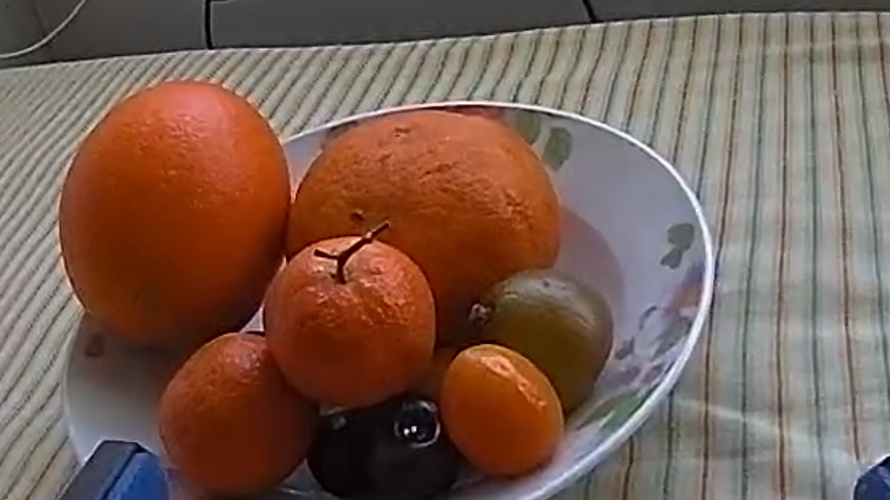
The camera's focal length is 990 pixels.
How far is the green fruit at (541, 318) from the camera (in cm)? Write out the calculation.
Actual span ≈ 3.1 cm
Edges: (499, 284), (603, 370)
Span in pixels = sqrt((603 - 499)^2 + (370 - 284)^2) = 135 px
Depth = focal length * actual span / span in pixels = 990 * 3.1 / 135 = 22.7 cm
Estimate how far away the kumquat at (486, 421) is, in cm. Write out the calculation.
Actual span ≈ 2.5 cm
Edges: (455, 448), (542, 374)
Span in pixels = sqrt((542 - 455)^2 + (448 - 374)^2) = 114 px
Depth = focal length * actual span / span in pixels = 990 * 2.5 / 114 = 21.7 cm
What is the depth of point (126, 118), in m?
0.253
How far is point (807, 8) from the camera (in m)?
0.541
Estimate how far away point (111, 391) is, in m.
0.251
